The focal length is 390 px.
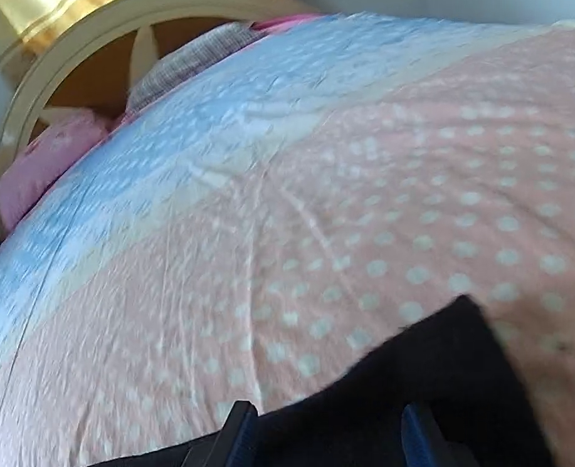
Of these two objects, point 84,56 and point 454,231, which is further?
point 84,56

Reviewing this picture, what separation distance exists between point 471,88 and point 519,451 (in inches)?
11.35

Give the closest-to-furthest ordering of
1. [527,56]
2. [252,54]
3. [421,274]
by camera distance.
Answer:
[421,274]
[527,56]
[252,54]

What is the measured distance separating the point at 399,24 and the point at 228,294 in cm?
71.9

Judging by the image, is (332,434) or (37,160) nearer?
(332,434)

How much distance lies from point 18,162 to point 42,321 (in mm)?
1267

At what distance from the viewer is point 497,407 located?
0.332 ft

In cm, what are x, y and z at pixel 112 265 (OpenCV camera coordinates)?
(-19.6, 2.8, 40.1)

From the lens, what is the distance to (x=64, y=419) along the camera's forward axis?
233 mm

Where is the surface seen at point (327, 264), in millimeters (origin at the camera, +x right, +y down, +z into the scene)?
(21, 16, 203)

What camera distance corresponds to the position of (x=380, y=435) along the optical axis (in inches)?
4.68

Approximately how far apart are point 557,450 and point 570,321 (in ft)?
0.17

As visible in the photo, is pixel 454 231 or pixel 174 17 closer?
pixel 454 231

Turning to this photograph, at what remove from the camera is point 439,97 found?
298 millimetres

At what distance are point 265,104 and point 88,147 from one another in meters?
1.05

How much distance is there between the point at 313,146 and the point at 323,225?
135 millimetres

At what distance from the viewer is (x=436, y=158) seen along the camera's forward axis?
0.23 meters

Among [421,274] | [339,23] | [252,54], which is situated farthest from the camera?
[252,54]

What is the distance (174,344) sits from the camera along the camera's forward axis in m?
0.23

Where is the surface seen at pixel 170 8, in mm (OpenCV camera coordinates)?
(-536, -1036, 1469)

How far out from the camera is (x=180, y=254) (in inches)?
12.64

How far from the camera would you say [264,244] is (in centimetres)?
25.7

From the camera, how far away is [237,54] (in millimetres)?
1215
